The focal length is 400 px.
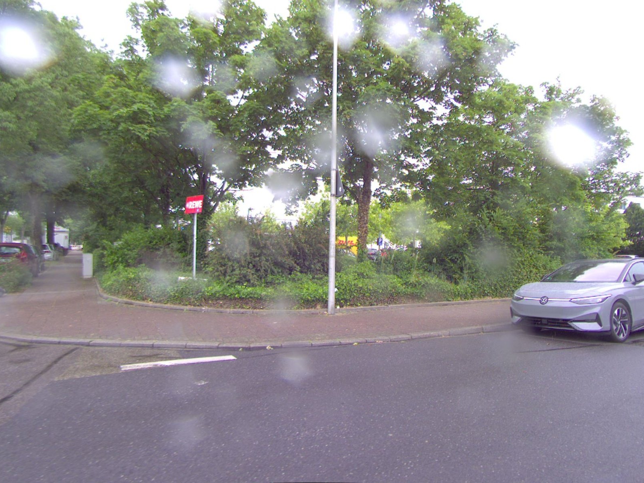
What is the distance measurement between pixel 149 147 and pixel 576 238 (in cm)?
1577

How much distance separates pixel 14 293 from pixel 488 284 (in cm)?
1315

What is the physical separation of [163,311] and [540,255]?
12416 mm

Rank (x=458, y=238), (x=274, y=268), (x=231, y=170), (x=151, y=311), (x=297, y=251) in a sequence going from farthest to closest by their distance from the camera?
(x=231, y=170) → (x=458, y=238) → (x=297, y=251) → (x=274, y=268) → (x=151, y=311)

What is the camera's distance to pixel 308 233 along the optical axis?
11.3 metres

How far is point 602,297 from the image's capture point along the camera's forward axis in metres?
7.14

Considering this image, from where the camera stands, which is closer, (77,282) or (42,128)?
(77,282)

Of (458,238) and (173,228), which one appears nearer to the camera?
(458,238)

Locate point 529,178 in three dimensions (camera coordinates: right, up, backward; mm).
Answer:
(7548, 2213, -14545)

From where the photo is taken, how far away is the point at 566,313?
729 centimetres

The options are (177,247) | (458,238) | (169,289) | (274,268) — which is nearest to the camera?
(169,289)

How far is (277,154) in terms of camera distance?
50.6 feet

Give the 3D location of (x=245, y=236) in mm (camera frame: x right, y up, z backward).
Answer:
(-1953, 136, -10052)

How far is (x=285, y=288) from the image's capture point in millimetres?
9058

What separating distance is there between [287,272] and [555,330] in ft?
19.8

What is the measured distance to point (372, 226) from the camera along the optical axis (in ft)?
108

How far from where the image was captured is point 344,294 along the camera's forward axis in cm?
953

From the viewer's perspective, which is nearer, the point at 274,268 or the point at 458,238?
the point at 274,268

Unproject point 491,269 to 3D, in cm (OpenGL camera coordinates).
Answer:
(525, -85, -1239)

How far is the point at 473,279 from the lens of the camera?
1198 centimetres

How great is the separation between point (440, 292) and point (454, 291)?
503 millimetres

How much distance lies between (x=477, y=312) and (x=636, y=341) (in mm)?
3066

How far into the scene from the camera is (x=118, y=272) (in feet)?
32.7
